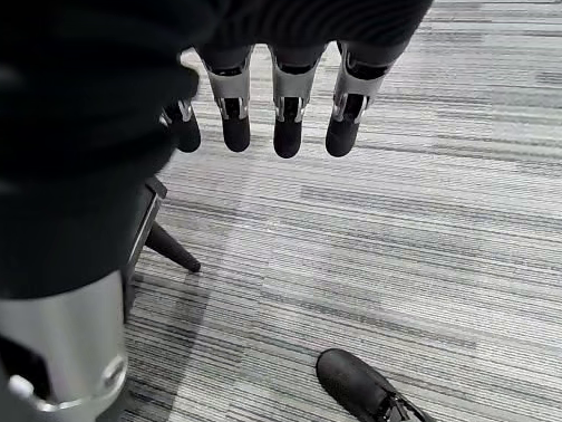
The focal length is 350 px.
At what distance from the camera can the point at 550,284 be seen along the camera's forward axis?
547mm

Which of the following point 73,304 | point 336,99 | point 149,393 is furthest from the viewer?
point 149,393

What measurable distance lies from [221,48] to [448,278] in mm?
569

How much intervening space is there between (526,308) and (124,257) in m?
0.62

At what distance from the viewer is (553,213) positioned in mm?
595

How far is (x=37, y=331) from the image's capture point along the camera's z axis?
63 millimetres

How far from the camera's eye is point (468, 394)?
0.49 meters

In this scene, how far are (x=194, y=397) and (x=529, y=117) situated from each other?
760 millimetres

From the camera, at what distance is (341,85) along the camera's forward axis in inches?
5.41

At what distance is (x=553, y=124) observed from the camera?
2.193ft

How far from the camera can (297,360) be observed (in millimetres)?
535

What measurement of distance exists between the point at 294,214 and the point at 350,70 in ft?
1.76

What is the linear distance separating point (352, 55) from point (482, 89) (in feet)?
2.43

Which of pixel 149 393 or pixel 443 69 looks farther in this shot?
pixel 443 69

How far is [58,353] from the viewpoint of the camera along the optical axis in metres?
0.07

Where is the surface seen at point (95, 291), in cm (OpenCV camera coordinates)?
(-3.7, 1.6, 6.7)

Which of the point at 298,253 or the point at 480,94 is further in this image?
the point at 480,94

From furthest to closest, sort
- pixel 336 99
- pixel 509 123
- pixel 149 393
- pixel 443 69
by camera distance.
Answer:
pixel 443 69, pixel 509 123, pixel 149 393, pixel 336 99

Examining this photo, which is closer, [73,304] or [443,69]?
[73,304]

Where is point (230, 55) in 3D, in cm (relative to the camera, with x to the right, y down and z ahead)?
(-1.6, -5.0, 11.5)

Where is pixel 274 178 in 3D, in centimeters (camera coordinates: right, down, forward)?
(-1.3, -6.5, 70.5)

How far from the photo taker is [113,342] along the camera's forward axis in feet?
0.25

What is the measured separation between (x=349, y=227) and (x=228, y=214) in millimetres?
232
